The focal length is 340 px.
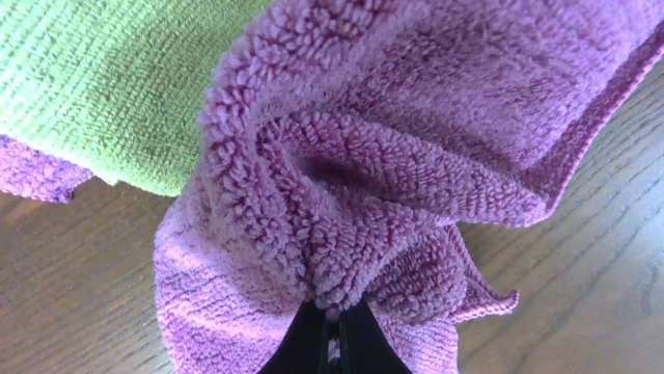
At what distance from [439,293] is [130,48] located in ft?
0.335

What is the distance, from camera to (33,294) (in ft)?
0.465

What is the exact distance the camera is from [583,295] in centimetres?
15.5

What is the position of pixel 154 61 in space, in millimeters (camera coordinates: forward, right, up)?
(85, -45, 32)

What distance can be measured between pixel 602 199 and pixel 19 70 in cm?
21.2

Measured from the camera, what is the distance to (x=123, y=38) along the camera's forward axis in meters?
0.081

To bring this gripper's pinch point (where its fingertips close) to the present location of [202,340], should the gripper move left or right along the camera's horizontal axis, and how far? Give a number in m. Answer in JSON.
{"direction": "left", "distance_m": 0.046}

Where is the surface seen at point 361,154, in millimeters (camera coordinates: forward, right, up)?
(93, 9, 9)

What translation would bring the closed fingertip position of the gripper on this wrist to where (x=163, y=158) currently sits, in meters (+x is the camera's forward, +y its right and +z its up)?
(0.002, -0.047, 0.043)

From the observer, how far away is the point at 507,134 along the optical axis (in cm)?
10.9

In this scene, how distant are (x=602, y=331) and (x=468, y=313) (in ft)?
0.236

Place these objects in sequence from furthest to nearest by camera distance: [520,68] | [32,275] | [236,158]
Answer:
[32,275] → [520,68] → [236,158]

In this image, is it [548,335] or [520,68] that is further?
[548,335]

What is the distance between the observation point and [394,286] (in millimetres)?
92

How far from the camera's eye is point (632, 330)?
0.517ft

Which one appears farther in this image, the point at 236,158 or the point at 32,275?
the point at 32,275

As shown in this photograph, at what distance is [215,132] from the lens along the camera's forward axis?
0.070 meters

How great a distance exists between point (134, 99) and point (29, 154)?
6.1 centimetres

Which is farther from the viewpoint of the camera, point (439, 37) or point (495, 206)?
point (495, 206)

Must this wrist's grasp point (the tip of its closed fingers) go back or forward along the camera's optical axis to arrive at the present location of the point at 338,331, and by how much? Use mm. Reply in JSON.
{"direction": "back", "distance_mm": 21}

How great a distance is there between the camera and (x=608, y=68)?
0.098 meters

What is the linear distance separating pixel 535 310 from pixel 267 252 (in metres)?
0.142

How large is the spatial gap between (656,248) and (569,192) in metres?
0.051

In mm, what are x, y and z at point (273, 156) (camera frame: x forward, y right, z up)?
(80, -13, 7)

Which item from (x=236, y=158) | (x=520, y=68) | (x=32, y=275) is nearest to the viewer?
(x=236, y=158)

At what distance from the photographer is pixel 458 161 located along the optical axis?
0.102 metres

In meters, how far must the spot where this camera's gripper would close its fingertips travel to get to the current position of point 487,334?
0.100
